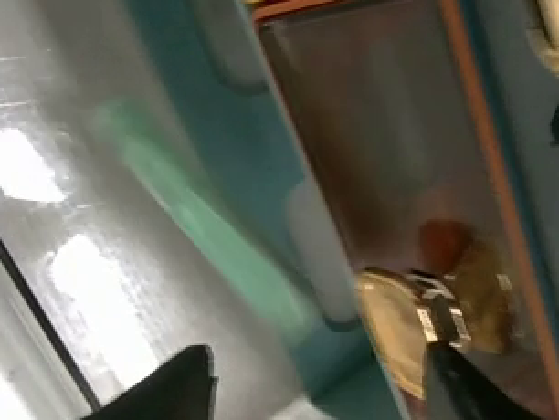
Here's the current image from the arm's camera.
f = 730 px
### What depth does the camera see point 289,273 at? Round it. Write numbers in words.
Twenty-nine centimetres.

### Okay, how far behind point 474,79 does point 94,59 sit? Round it. Write numbers in words.
Thirteen centimetres.

### what depth is point 35,278 at
Round it. Write numbers in words.
Twenty-five centimetres.

### Work out how much farther point 541,404 lies from the camera than point 479,26 does. Round it. Write numbers in words.
Three centimetres.

